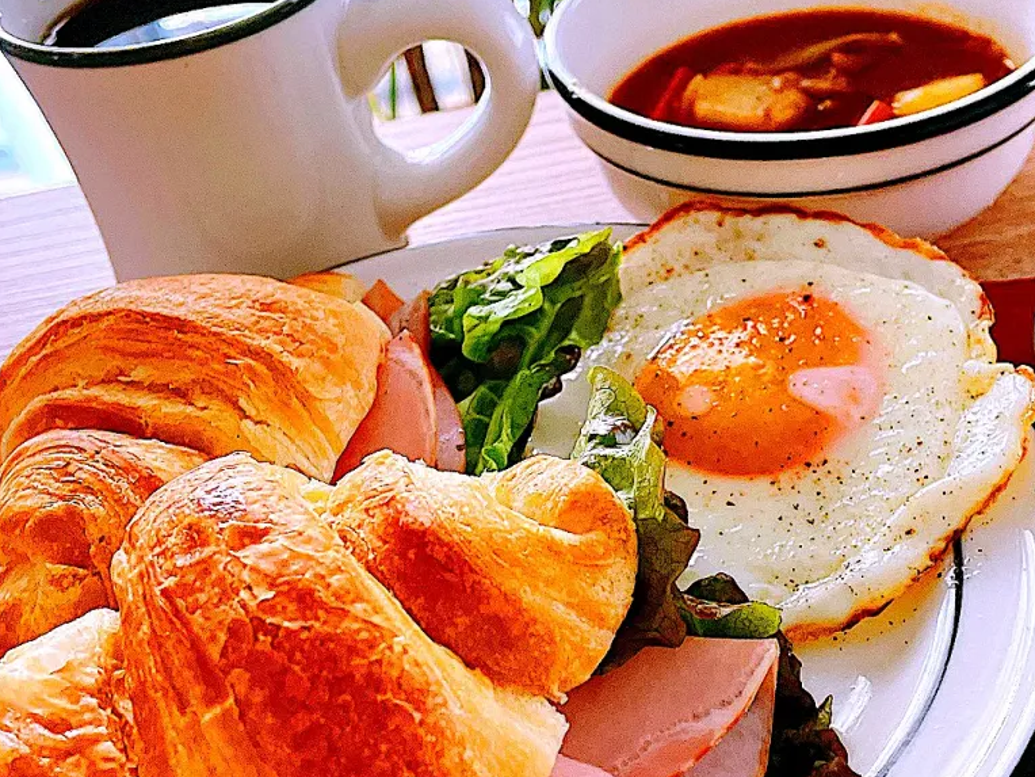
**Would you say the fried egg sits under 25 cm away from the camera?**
No

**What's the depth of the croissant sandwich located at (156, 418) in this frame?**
38.2 cm

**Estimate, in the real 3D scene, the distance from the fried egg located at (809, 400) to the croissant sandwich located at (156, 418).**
13.7 cm

